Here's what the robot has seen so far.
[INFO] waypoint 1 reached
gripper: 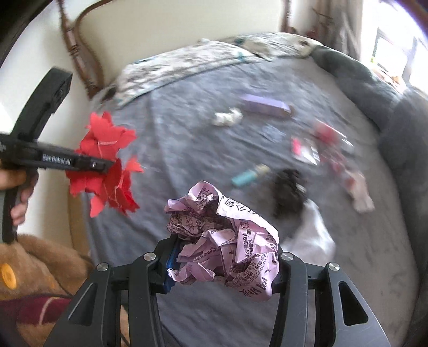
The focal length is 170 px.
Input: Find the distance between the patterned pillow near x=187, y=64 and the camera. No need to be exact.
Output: 514 millimeters.
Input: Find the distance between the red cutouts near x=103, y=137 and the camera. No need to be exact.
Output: 178 millimeters.
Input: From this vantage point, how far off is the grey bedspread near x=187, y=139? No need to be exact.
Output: 353 millimeters.
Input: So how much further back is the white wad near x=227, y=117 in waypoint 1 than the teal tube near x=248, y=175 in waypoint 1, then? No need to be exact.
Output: 73 millimeters.
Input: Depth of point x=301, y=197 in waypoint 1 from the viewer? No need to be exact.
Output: 238 millimeters.
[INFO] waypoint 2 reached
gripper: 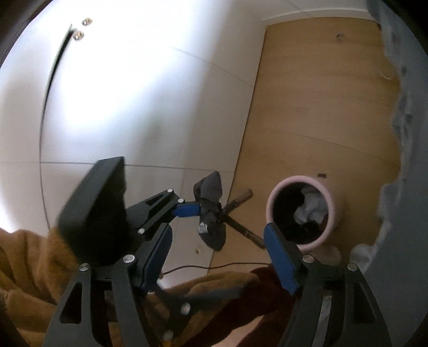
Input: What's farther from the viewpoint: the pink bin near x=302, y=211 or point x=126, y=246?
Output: The pink bin near x=302, y=211.
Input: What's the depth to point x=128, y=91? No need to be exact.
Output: 372 millimeters.
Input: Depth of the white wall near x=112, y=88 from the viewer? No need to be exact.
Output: 339 millimeters.
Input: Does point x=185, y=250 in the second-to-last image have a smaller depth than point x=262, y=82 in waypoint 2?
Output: Yes.
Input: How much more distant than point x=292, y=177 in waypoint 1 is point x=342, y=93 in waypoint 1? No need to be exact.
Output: 226 millimeters.
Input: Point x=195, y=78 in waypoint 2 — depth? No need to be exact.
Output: 474 millimeters.
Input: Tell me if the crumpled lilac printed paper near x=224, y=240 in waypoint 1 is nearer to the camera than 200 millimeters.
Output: Yes.
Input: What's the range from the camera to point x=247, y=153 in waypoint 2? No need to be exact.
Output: 678 millimeters.
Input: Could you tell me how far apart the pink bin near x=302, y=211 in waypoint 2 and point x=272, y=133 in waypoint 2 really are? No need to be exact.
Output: 316 millimeters.
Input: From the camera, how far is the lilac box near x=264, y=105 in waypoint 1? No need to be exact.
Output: 367 millimeters.
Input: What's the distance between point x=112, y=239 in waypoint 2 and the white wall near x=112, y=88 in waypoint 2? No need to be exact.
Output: 439 millimeters.
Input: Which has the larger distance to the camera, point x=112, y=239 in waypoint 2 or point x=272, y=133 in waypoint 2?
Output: Point x=272, y=133 in waypoint 2.
